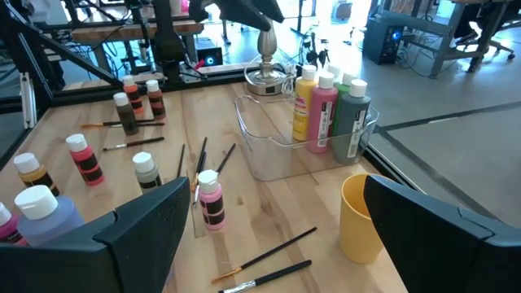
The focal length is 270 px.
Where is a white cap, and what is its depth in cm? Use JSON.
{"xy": [35, 200], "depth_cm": 24.7}
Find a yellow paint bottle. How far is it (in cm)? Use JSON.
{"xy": [306, 82], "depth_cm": 52.3}
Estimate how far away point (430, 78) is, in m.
3.04
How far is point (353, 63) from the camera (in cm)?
344.7
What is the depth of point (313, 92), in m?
0.50
